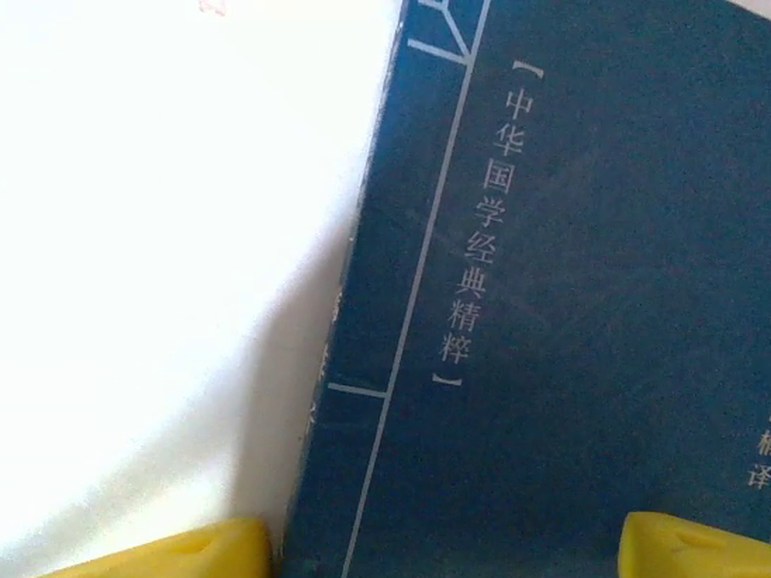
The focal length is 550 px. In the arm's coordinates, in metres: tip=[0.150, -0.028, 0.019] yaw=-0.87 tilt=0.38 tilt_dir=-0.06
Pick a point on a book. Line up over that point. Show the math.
Book: at (609, 301)
Spot straight below the gripper: (444, 539)
Offset right in the picture ≈ 0.028 m
Offset up in the picture ≈ 0.039 m
Picture right, in the arm's axes = (cos(yaw), sin(yaw)) = (cos(-0.87), sin(-0.87)) = (0.645, -0.764)
Picture up, in the arm's axes = (-sin(yaw), cos(yaw)) = (0.764, 0.645)
Move = offset right × picture right + offset up × picture up = 0.028 × (0.645, -0.764) + 0.039 × (0.764, 0.645) = (0.048, 0.004) m
New position = tip + move = (0.150, -0.028) + (0.048, 0.004) = (0.198, -0.024) m
Distance to move = √(0.048² + 0.004²) = 0.048 m
Lined up already (within 0.02 m)? 0.048 ≥ 0.02, so no
